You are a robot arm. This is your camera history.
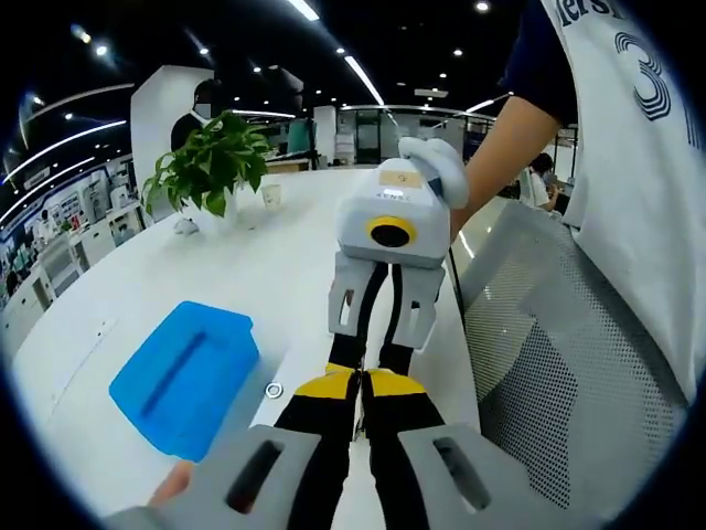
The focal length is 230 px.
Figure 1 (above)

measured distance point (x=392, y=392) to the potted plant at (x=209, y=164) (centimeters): 54
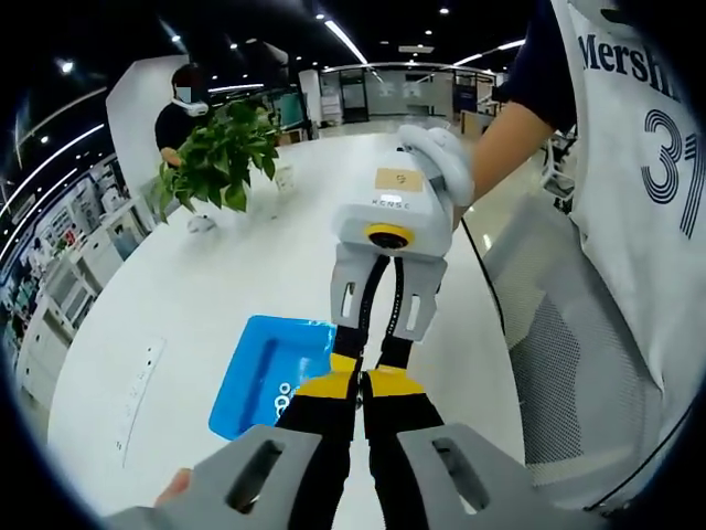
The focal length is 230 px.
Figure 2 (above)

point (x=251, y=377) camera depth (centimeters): 26
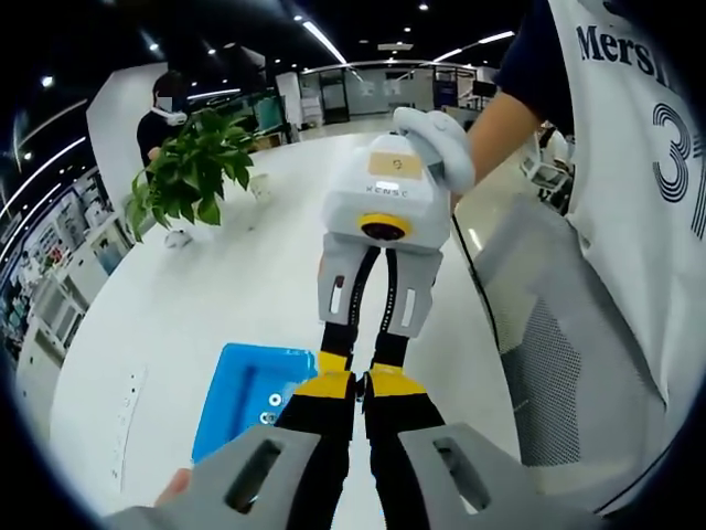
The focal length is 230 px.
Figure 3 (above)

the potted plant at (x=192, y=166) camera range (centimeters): 36
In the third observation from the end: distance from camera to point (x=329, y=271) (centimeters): 39
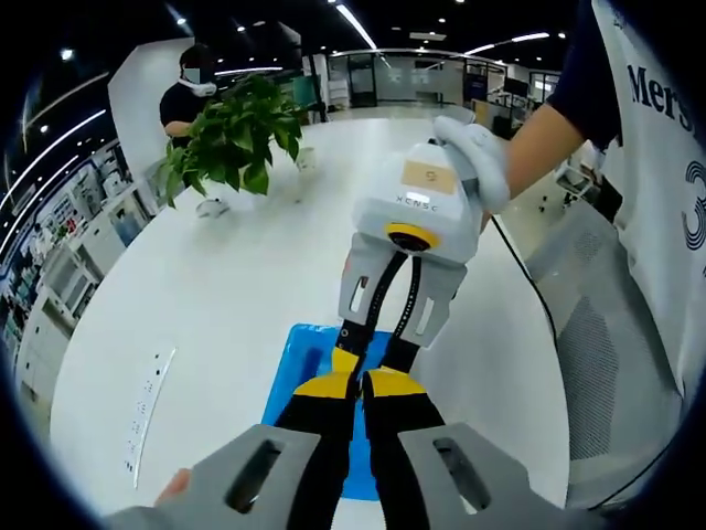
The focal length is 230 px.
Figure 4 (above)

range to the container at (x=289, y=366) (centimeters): 22
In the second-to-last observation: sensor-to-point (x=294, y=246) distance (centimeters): 48
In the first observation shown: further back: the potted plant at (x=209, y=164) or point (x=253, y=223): point (x=253, y=223)
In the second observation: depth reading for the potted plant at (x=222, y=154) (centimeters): 40
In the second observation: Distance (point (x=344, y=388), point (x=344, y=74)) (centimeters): 713
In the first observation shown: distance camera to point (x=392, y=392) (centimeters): 9
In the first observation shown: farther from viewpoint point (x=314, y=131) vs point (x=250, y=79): point (x=250, y=79)
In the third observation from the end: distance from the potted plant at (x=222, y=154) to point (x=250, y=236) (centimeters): 22
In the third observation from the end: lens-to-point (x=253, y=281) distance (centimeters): 42
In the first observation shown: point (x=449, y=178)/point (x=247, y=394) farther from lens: point (x=247, y=394)
